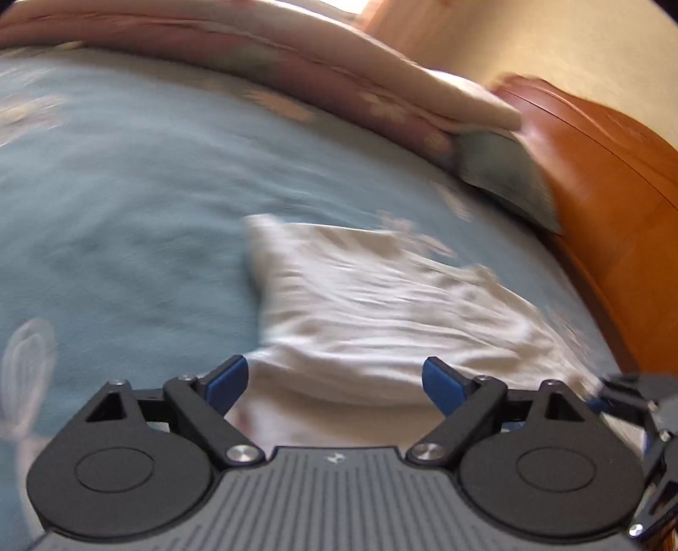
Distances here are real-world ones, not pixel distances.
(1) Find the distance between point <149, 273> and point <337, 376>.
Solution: A straight line from point <149, 273> to point <337, 376> would be 132 mm long.
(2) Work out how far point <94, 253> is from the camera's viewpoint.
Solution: The depth of point <94, 253> is 158 mm.
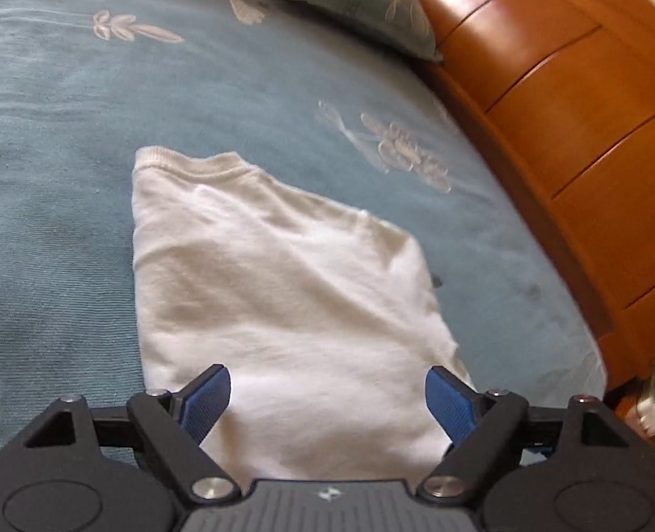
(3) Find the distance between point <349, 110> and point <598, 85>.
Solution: A straight line from point <349, 110> to point <598, 85> would be 573 mm long.
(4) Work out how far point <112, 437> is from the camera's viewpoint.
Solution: The depth of point <112, 437> is 81 mm.
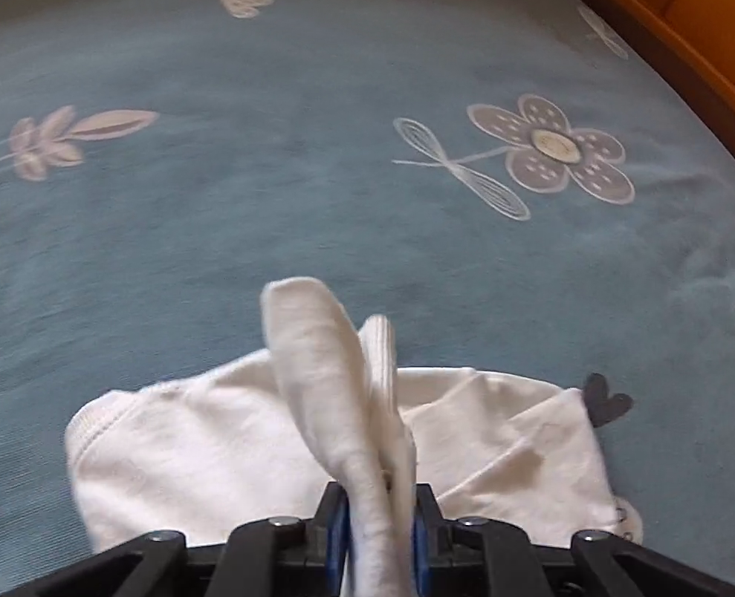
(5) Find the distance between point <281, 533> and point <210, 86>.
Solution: A straight line from point <281, 533> to point <210, 86> would be 406 mm long.
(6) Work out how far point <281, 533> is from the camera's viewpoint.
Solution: The depth of point <281, 533> is 95 mm.
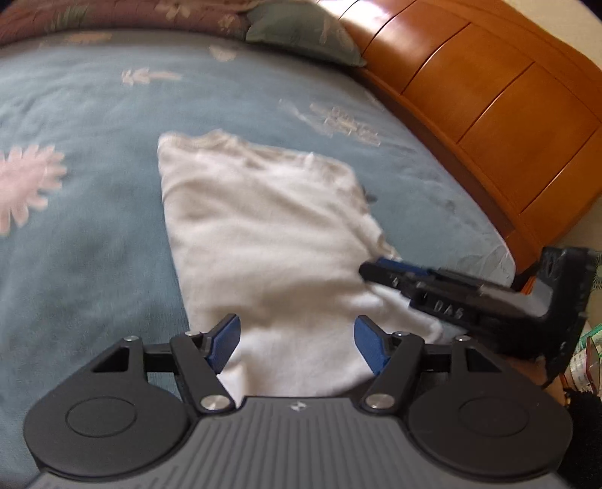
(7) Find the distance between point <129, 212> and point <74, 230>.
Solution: A straight line from point <129, 212> to point <74, 230> would be 52 mm long.
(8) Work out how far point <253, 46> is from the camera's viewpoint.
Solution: The depth of point <253, 46> is 698 mm.
